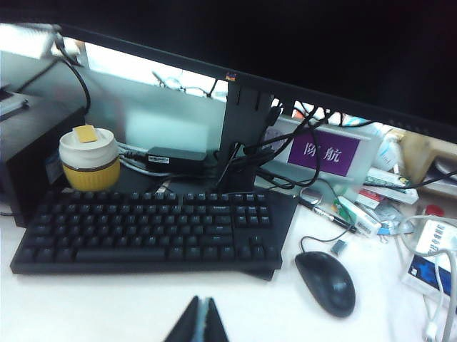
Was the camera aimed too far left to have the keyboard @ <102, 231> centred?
no
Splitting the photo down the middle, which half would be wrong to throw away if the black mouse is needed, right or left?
right
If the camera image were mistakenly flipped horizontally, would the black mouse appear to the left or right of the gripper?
left
